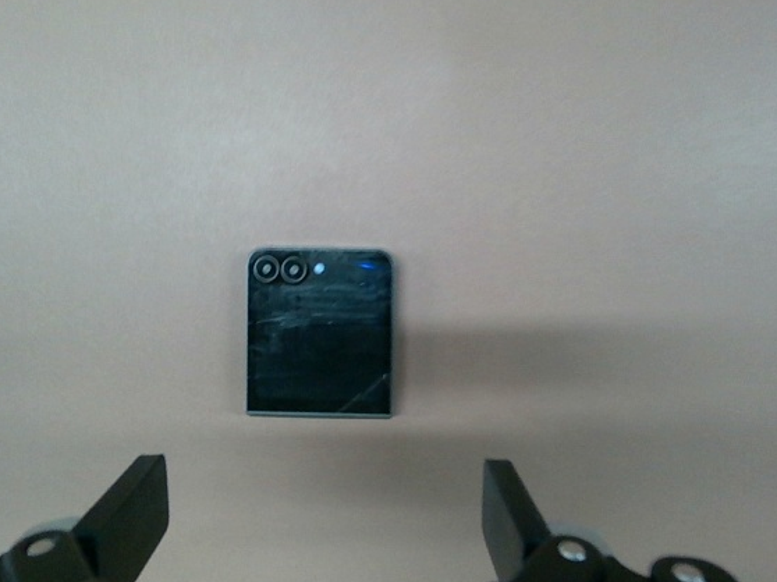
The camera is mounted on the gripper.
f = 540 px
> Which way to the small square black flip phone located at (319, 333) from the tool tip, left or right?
Left.
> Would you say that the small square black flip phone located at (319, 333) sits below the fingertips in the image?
No.
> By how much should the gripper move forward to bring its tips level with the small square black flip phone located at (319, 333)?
10.4 centimetres.
